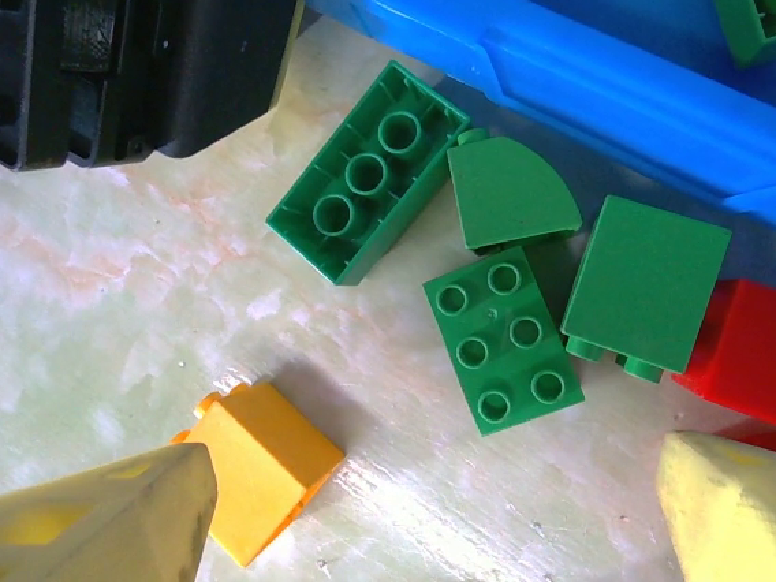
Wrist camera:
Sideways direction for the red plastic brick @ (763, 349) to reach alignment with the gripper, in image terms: left.
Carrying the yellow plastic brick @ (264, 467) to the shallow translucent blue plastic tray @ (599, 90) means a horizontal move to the right in the frame.
